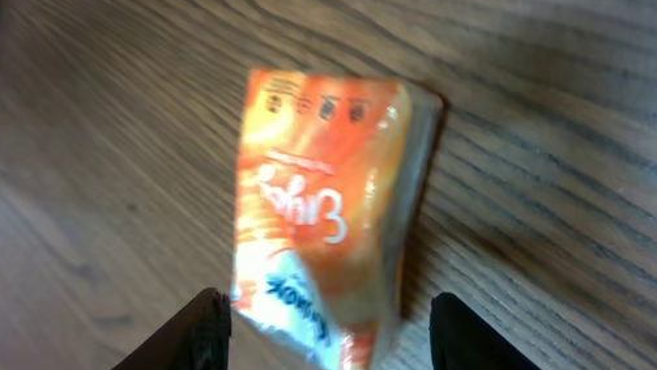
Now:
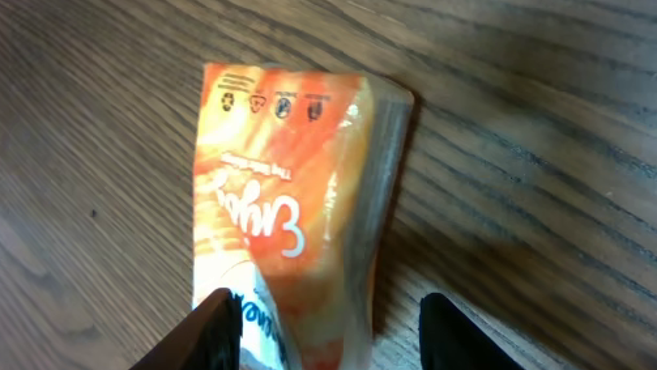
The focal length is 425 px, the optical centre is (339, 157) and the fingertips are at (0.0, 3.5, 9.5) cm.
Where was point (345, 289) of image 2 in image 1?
[381, 273]
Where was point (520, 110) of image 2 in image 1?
[539, 114]
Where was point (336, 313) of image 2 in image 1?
[373, 293]
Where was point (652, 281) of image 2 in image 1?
out of view
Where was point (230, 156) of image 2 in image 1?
[276, 153]
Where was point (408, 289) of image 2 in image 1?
[433, 278]
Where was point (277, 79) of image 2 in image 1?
[321, 84]
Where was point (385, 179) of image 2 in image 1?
[416, 176]
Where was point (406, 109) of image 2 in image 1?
[435, 112]
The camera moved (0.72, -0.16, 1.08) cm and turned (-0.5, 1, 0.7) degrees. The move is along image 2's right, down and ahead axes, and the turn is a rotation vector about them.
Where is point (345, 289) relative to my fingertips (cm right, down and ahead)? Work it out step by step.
Same point in image 1: (381, 273)
Lens distortion: small
Corrected for the turn = (381, 273) rotated by (0.5, -1, -0.7) degrees = (375, 268)
Disparity in x = 375 − 345 = 30 px
Pixels from centre = 375 − 339 = 36 px
Depth = (focal length × move right − pixels from centre × move ahead) / disparity = (425 × 0.72 − 36 × 1.08) / 30 = (306 − 38.88) / 30 = 267.12 / 30 = 8.9 cm
Right of the camera = (x − centre x) × depth / focal length = (345 − 339) × 8.9 / 425 = 0.1 cm
Down from the camera = (y − centre y) × depth / focal length = (289 − 157) × 8.9 / 425 = 2.8 cm
From the fingertips = (right, down, depth) − fingertips = (0.1, 2.8, 8.9) − (0.0, 3.5, 9.5) = (0.1, -0.7, -0.6) cm
Between the fingers? yes
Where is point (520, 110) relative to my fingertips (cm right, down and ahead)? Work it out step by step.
Same point in image 1: (539, 114)
Lens distortion: small, but there's too little parallax to triangulate reliably
Depth by eye ≈ 9.8 cm
Right of the camera = (x − centre x) × depth / focal length = (520 − 339) × 9.8 / 425 = 4.2 cm
Down from the camera = (y − centre y) × depth / focal length = (110 − 157) × 9.8 / 425 = -1.1 cm
From the fingertips = (right, down, depth) − fingertips = (4.2, -1.1, 9.8) − (0.0, 3.5, 9.5) = (4.2, -4.6, 0.3) cm
Between the fingers? no
